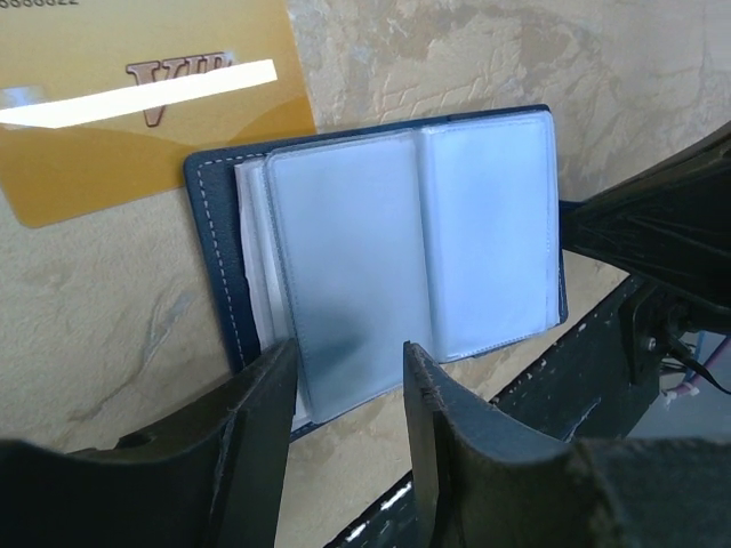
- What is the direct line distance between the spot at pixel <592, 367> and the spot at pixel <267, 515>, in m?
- 0.253 meters
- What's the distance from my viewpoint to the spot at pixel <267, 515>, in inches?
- 4.0 inches
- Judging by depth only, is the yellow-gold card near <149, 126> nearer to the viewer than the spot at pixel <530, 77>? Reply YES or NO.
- YES
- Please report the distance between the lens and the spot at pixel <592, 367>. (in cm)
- 29.1 centimeters
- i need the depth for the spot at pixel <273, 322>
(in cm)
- 14.2 centimeters
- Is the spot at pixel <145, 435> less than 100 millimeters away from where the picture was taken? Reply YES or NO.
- YES
